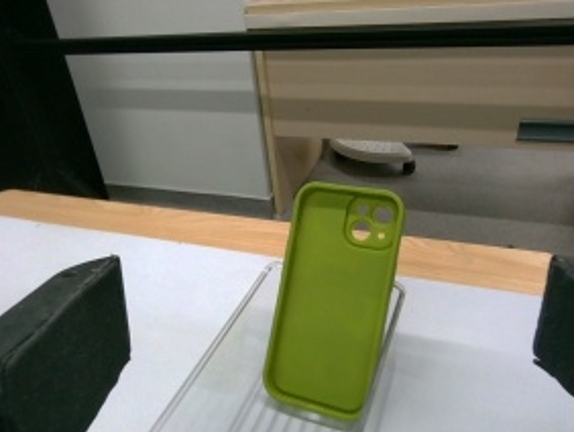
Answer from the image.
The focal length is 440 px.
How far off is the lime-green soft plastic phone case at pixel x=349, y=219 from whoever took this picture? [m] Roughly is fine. 0.31 m
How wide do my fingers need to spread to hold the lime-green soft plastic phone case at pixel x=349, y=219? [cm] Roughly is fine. 7 cm
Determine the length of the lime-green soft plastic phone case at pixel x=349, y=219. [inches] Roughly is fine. 6 in
